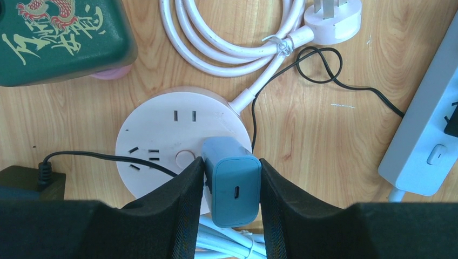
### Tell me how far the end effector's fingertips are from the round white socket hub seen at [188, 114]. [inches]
1.8 in

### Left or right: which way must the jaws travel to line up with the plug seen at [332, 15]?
Right

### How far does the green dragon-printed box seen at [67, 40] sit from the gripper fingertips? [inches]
4.0 in

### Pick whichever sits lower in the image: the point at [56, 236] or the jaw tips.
The point at [56, 236]

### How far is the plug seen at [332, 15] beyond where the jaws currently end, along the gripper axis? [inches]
2.9 in

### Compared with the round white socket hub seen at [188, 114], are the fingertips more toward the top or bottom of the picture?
Bottom

